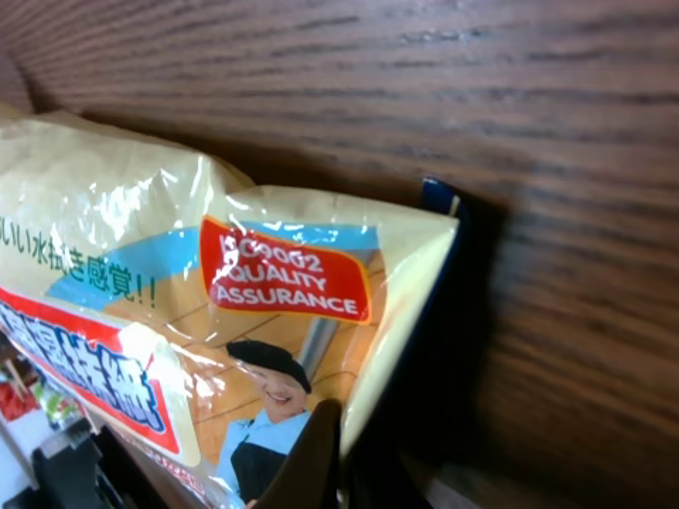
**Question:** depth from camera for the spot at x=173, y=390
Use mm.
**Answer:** 105

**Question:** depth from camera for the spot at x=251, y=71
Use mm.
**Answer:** 74

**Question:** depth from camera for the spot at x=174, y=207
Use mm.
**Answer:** 89

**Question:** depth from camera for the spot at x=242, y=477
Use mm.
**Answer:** 102

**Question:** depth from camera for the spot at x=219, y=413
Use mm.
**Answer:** 99

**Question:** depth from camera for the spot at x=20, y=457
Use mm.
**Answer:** 2145

